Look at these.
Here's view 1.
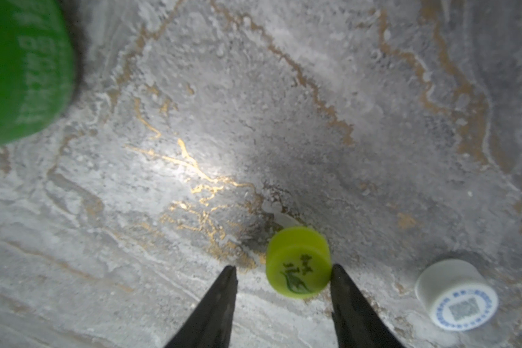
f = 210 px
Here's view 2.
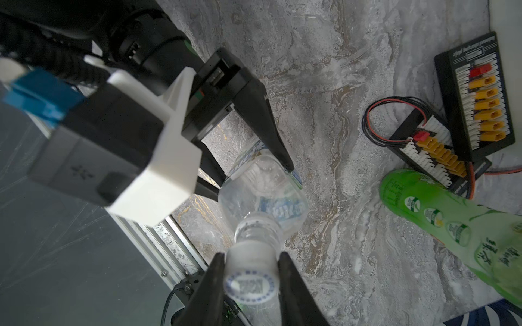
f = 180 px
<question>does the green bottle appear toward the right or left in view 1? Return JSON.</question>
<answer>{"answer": "left"}</answer>
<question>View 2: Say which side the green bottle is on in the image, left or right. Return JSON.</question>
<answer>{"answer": "right"}</answer>
